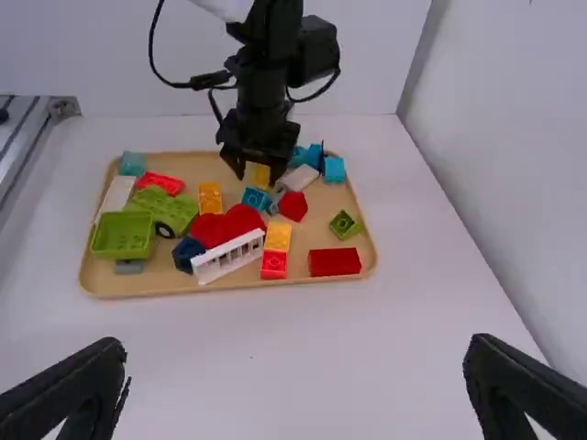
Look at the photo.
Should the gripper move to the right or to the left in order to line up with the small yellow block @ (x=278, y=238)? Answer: left
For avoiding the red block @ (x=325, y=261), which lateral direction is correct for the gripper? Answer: left
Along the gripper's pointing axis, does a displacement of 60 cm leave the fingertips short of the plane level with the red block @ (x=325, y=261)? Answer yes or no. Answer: no
